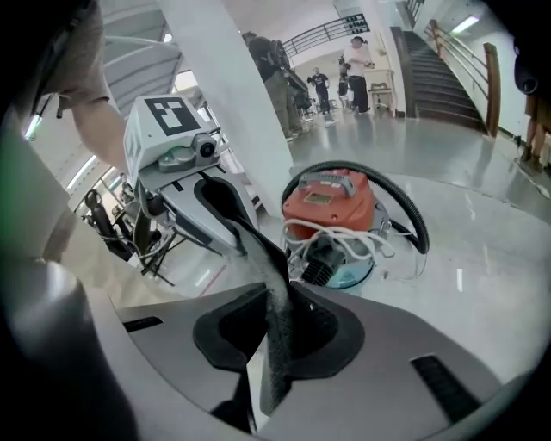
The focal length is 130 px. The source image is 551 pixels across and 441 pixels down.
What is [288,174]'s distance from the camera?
0.843 m

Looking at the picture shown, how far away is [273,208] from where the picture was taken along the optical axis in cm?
96.8

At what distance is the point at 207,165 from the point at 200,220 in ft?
0.267

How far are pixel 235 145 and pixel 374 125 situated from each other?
153.8cm

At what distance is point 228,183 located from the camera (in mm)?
156

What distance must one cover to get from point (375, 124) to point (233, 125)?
5.205 ft

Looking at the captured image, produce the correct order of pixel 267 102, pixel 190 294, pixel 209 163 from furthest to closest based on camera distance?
pixel 190 294 > pixel 267 102 > pixel 209 163

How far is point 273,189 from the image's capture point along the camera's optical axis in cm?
85.4

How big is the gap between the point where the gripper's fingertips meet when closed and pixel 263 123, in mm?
780

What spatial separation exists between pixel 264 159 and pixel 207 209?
714mm

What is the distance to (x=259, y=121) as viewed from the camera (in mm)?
602

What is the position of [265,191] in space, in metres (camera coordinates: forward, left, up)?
(0.866, 0.109, 0.194)

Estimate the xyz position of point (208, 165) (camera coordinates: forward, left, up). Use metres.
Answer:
(0.145, 0.092, 0.069)

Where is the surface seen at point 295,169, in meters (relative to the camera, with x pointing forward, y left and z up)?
(0.822, -0.093, 0.337)

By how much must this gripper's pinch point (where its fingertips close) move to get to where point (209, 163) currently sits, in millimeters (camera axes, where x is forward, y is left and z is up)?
(38, 84, 125)

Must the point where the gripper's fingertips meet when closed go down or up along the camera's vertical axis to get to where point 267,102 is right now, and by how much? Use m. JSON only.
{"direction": "up", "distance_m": 0.690}

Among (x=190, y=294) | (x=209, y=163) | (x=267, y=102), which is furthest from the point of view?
(x=190, y=294)

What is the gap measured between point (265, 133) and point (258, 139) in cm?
5.3

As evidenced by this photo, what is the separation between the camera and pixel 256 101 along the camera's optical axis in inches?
20.77

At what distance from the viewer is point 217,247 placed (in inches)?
4.54

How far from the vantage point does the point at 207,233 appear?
0.359 feet

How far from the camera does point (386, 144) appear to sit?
700 millimetres

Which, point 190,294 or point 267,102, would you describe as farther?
point 190,294

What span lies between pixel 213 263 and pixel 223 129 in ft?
2.989

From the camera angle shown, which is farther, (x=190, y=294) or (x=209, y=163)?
(x=190, y=294)
